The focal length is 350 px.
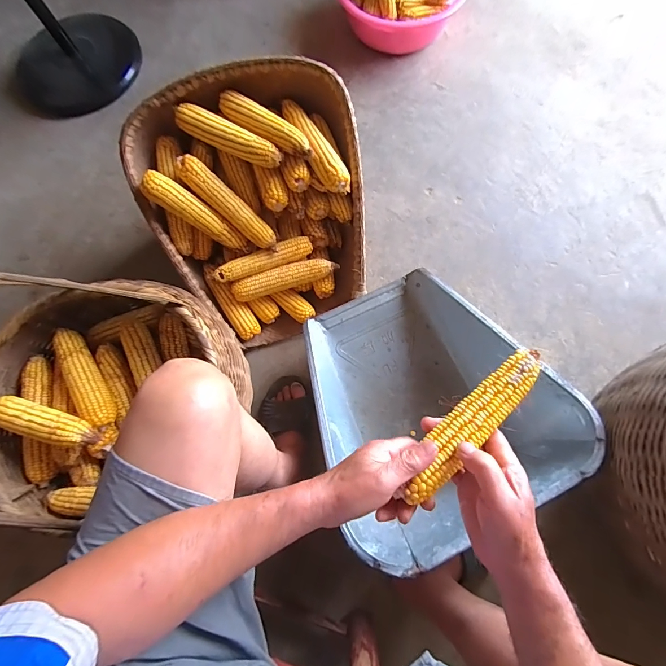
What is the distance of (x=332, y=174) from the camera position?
654 mm

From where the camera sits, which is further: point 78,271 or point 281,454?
point 78,271

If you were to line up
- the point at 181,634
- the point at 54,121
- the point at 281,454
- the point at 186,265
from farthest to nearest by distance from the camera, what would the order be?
1. the point at 54,121
2. the point at 186,265
3. the point at 281,454
4. the point at 181,634

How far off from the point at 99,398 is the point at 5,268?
1.819 ft

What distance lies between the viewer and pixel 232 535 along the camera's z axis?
30.2 cm

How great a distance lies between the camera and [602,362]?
80.5 centimetres

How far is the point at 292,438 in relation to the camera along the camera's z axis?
2.345ft

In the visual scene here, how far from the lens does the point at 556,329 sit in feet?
2.704

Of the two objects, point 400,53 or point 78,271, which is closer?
point 78,271

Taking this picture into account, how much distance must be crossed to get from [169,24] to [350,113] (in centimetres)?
83.0

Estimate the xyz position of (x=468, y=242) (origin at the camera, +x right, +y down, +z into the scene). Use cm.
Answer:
(33.9, -22.5, 87.9)

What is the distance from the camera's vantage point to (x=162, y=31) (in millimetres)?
1050

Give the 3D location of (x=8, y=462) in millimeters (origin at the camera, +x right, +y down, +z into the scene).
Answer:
(-546, 218, 592)

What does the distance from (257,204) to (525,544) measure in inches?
27.86

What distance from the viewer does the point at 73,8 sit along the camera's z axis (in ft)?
3.564

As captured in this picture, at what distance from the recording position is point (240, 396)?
57.7 cm

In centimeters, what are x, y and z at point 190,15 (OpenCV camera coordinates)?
(-43.6, -97.1, 107.7)

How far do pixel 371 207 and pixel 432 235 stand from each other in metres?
0.171

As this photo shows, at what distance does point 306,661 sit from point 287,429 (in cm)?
43.7

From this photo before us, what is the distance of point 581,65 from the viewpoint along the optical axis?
3.356ft

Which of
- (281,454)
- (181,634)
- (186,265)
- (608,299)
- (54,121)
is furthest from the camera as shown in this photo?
(54,121)

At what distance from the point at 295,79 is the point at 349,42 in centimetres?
57.0

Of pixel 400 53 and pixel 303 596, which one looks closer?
pixel 303 596
